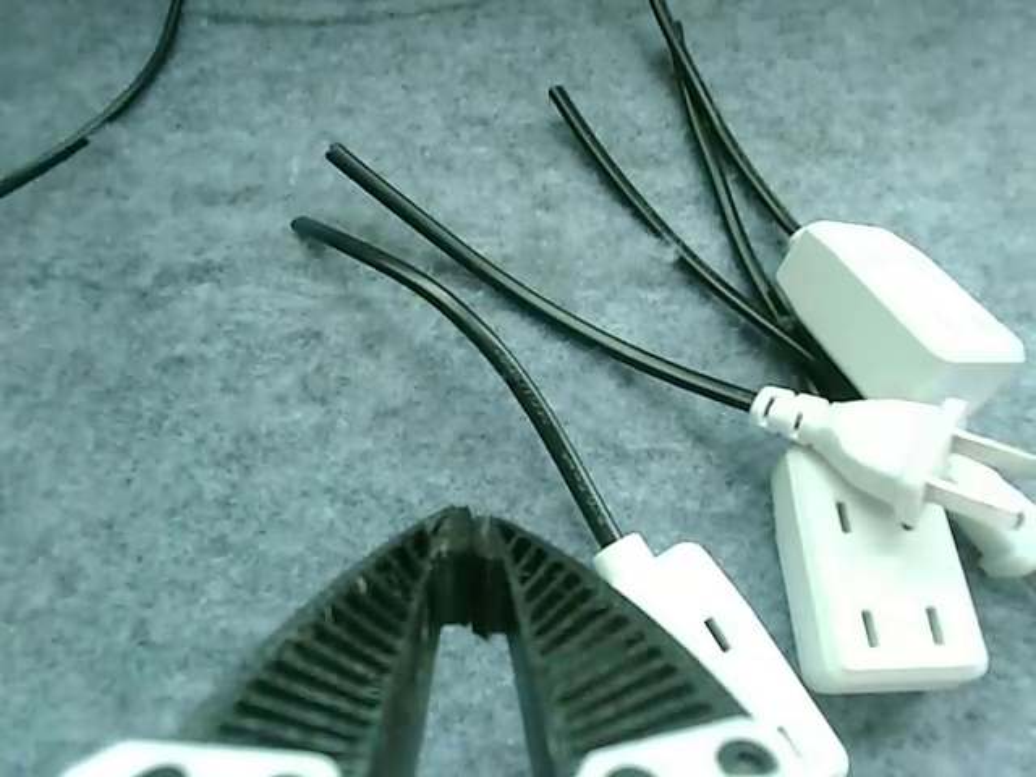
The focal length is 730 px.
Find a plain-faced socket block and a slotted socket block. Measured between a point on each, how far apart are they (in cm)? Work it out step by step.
Plain-faced socket block: pixel (897, 308), depth ~ 15.5 cm
Slotted socket block: pixel (874, 591), depth ~ 14.4 cm
Offset in the image plane ~ 5.8 cm
Depth offset = 15.5 - 14.4 = 1.1 cm
Straight-line distance = sqrt(offset in the image plane**2 + depth offset**2) = sqrt(5.8**2 + 1.1**2) = 5.9 cm
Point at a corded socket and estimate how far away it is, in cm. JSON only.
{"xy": [714, 625], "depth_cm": 14.4}
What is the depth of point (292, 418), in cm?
18.2
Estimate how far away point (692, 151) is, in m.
0.21
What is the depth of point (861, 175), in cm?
20.6
